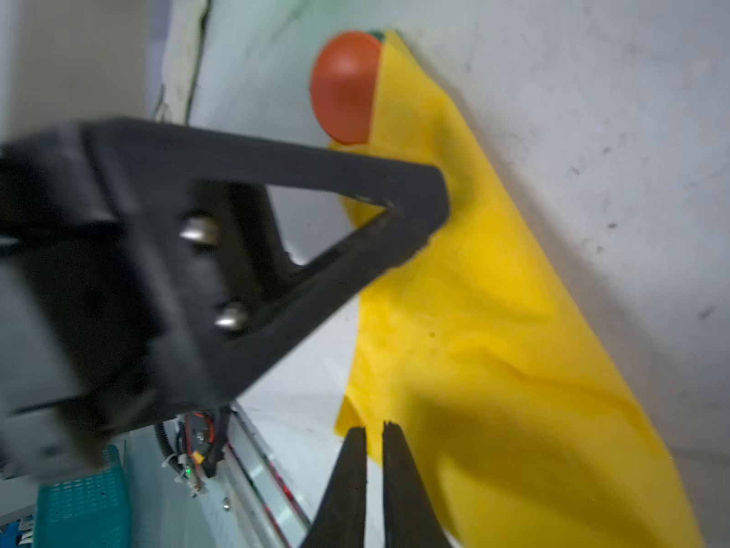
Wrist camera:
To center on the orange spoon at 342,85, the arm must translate left.
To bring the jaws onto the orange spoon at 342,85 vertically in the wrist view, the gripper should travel 9.3 centimetres up.
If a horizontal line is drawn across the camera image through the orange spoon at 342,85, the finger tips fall below it.
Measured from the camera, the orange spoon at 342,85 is 12.9 centimetres away.
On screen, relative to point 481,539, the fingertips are higher.
